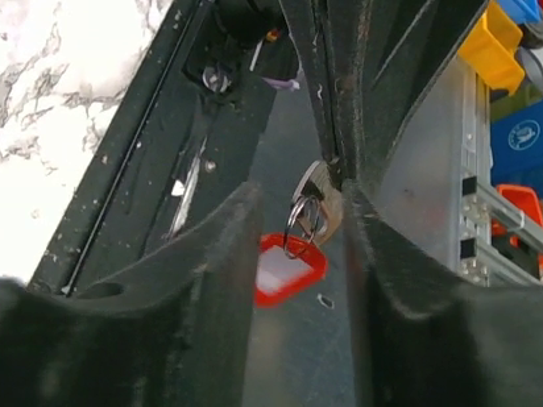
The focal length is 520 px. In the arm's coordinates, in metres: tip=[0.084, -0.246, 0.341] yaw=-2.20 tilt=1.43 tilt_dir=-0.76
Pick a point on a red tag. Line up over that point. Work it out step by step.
Red tag: at (301, 274)
Where the gripper would land: (301, 195)
Error right in the picture ≈ 0.011 m
Error up in the picture ≈ -0.020 m
Picture right, in the arm's axes = (cos(yaw), sin(yaw)) = (cos(-2.20), sin(-2.20)) = (-0.589, -0.808)
Picture up, in the arm's axes = (-sin(yaw), cos(yaw)) = (0.808, -0.589)
Move = error right × picture right + error up × picture up = 0.011 × (-0.589, -0.808) + (-0.020) × (0.808, -0.589) = (-0.023, 0.003) m
Goal = tip + move = (0.084, -0.246) + (-0.023, 0.003) = (0.061, -0.243) m
Distance to move = √((-0.023)² + 0.003²) = 0.023 m
Lined up before moving (within 0.02 m)? 0.023 ≥ 0.02, so no
